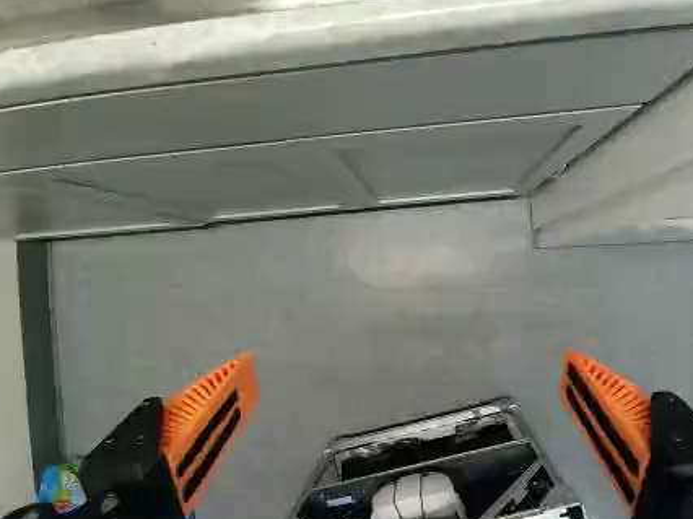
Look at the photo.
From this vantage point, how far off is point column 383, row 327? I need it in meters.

Maybe 1.116 m.

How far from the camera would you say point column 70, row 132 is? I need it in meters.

Close to 0.467 m.

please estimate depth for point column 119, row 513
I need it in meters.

About 0.110 m.

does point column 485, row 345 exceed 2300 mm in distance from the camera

No

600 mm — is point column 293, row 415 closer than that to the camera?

No

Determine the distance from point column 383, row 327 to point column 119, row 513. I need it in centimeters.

approx 102.9 cm

